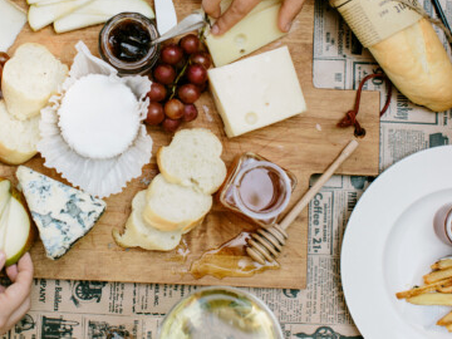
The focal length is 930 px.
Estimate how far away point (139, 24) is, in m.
0.927
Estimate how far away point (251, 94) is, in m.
0.944
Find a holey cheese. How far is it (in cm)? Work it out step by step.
Pixel: (256, 92)
Endpoints: (216, 106), (296, 77)
Apparent size = √((296 − 216)² + (106 − 77)²) = 85 px
Actual size ≈ 8.6 cm
Distance = focal length × actual size ÷ apparent size = 930 × 8.6 ÷ 85 = 94.1 cm
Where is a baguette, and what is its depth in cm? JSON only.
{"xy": [406, 45], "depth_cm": 93.6}
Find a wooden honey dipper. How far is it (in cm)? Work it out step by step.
Pixel: (278, 232)
Endpoints: (252, 259), (357, 141)
Apparent size = √((357 − 252)² + (259 − 141)²) = 158 px
Actual size ≈ 15.8 cm
Distance = focal length × actual size ÷ apparent size = 930 × 15.8 ÷ 158 = 93.0 cm
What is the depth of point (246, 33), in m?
0.958
